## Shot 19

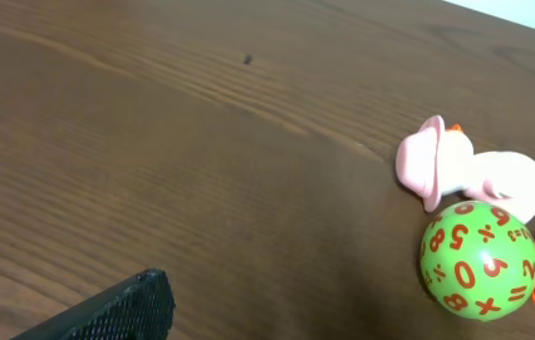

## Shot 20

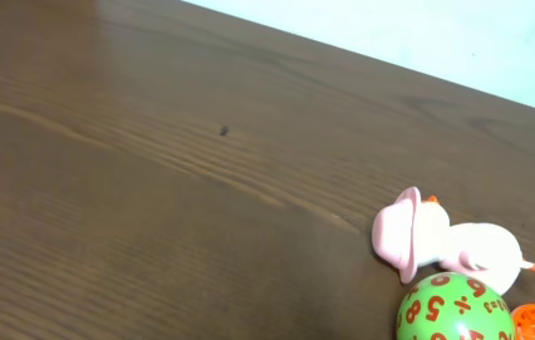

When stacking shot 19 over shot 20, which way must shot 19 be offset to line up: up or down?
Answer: down
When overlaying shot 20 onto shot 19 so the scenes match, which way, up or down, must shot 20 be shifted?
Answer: up
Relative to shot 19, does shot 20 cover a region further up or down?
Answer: up
